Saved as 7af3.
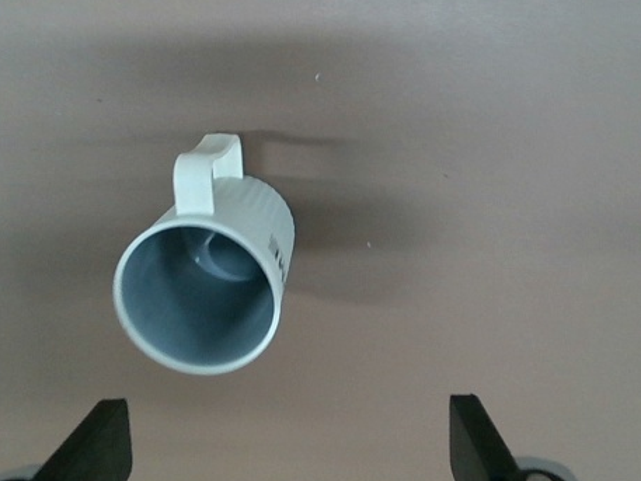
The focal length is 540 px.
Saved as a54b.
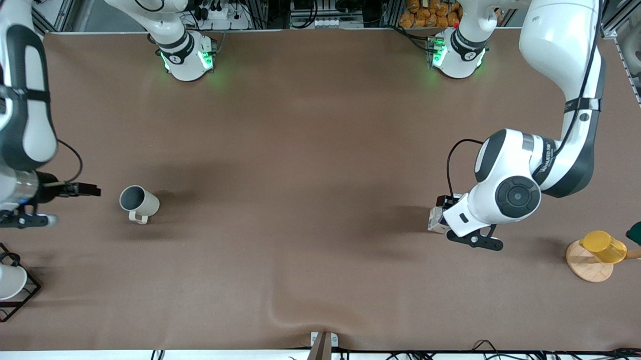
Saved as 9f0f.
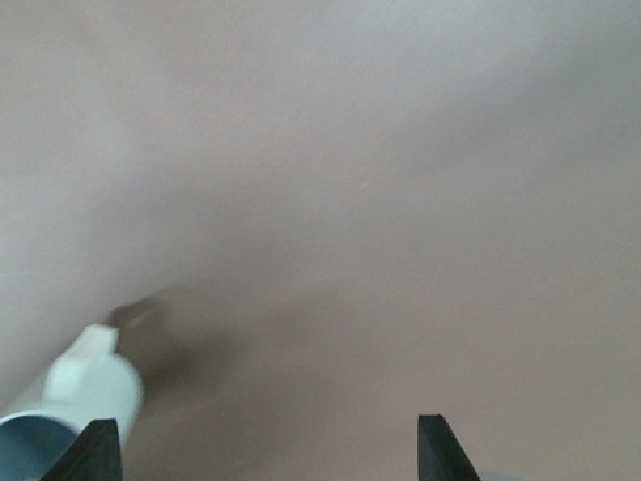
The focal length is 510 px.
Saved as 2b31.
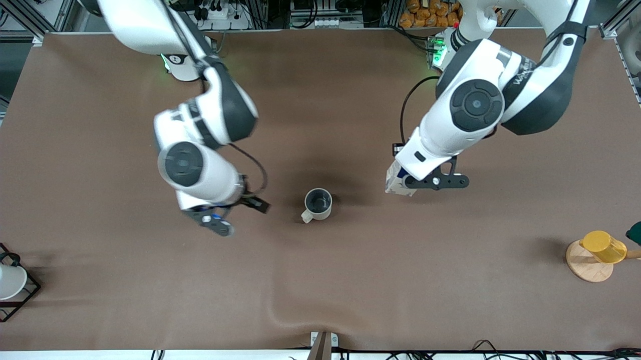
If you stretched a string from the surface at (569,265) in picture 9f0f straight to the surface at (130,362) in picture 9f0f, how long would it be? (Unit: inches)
approx 14.2 in
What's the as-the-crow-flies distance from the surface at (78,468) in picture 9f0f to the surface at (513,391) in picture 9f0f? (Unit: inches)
I get 15.4 in.
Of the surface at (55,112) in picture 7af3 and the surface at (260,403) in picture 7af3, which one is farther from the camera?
That's the surface at (260,403) in picture 7af3.
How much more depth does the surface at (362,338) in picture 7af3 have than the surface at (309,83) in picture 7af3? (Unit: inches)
I'd say 2.5 in.
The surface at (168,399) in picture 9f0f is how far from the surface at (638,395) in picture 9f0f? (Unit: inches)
Somewhere around 15.8 in.
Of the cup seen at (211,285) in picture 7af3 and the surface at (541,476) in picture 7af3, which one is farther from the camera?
That would be the cup seen at (211,285) in picture 7af3.
